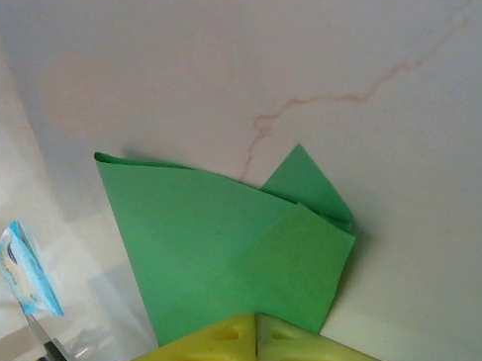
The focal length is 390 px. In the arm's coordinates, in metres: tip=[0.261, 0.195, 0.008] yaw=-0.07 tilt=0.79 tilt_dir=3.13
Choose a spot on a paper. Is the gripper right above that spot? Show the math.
Paper: pixel (220, 247)
Going straight down, the gripper lands at: (262, 329)
Gap right in the picture ≈ -0.012 m
Gap up in the picture ≈ 0.019 m
Picture right, in the arm's axes = (cos(yaw), sin(yaw)) = (cos(-0.07), sin(-0.07)) = (0.998, -0.070)
Picture up, in the arm's axes = (-sin(yaw), cos(yaw)) = (0.070, 0.998)
Move = gap right × picture right + gap up × picture up = -0.012 × (0.998, -0.070) + 0.019 × (0.070, 0.998) = (-0.011, 0.020) m
New position = tip + move = (0.261, 0.195) + (-0.011, 0.020) = (0.250, 0.215) m
Length of the move = √((-0.011)² + 0.020²) = 0.023 m
Lined up (within 0.02 m)? 0.023 ≥ 0.02, so no
